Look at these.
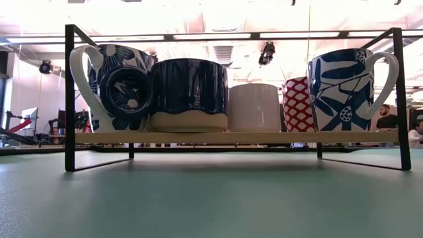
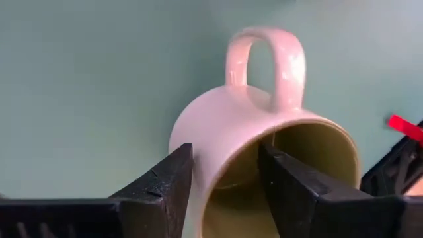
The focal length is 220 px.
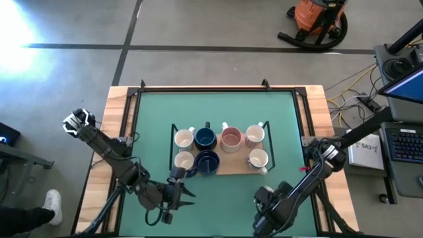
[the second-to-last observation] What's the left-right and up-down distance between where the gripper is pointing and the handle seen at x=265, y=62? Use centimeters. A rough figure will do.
right by 3, up by 4
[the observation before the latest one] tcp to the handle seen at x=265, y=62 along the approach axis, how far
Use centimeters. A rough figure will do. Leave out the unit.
9
